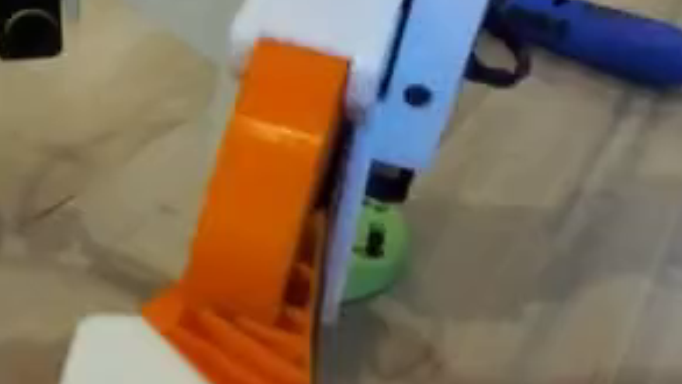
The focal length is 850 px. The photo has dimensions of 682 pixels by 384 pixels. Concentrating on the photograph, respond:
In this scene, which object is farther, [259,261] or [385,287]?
[385,287]

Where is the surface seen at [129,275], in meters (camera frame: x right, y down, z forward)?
(-0.102, 0.040, 0.401)

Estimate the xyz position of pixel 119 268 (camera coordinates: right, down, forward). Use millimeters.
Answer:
(-107, 37, 403)

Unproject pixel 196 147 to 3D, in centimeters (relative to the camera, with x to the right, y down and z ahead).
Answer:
(-8.5, -2.6, 49.7)

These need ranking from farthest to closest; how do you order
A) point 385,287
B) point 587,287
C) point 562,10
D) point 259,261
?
point 562,10
point 587,287
point 385,287
point 259,261

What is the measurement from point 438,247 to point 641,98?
0.894 ft

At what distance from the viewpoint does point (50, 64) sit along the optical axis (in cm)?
55.1

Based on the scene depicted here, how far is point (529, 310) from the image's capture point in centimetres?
42.8

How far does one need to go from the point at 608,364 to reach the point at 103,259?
24.7 centimetres

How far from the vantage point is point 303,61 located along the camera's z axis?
0.519 ft

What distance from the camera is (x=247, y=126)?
0.140 metres

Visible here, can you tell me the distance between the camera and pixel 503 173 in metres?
0.529

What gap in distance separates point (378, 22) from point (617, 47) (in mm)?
513

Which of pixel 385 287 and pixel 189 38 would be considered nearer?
pixel 189 38

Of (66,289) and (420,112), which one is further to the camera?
(66,289)

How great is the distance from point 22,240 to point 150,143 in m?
0.109

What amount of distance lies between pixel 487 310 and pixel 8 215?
0.806 feet

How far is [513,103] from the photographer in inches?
23.87

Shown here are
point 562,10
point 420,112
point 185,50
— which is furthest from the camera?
point 562,10

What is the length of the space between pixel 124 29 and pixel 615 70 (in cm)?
36.8

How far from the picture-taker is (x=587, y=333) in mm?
420

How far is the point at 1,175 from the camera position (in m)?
0.447

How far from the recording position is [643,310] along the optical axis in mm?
442
